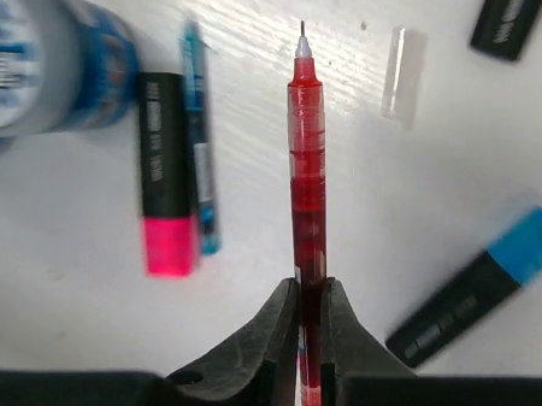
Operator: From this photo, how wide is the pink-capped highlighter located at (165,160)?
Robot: 2.5 cm
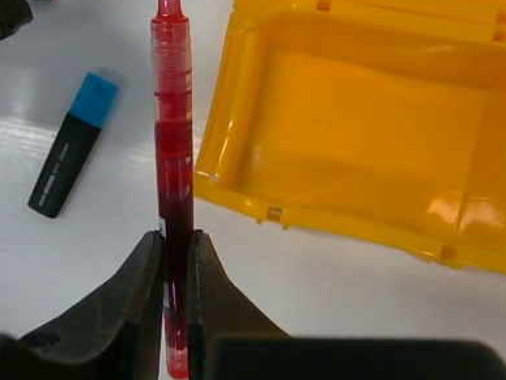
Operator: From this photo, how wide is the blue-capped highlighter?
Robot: 2.6 cm
